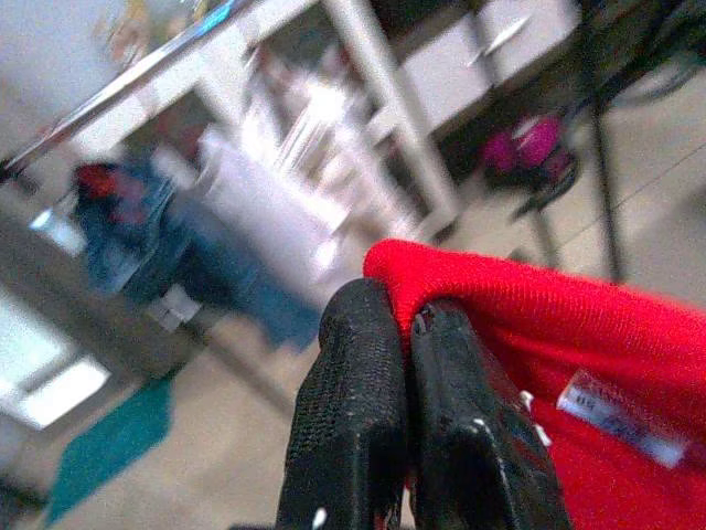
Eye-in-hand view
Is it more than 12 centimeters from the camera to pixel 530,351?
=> No.
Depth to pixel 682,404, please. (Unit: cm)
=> About 8.4 centimeters from the camera.
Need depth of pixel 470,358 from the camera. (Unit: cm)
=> Its depth is about 6.5 centimeters.
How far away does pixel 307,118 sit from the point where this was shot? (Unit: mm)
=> Approximately 616 millimeters.
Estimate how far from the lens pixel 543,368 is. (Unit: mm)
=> 94 millimeters from the camera.
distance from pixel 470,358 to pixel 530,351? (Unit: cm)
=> About 3.3 centimeters, straight-line.
